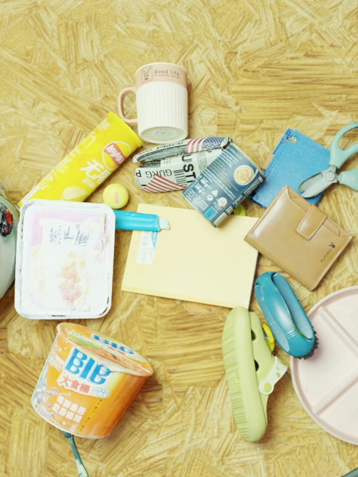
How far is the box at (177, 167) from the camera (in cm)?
97.0
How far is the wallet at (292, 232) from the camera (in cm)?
91.5
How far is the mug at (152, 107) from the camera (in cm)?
97.8
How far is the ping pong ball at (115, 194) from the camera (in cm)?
96.8
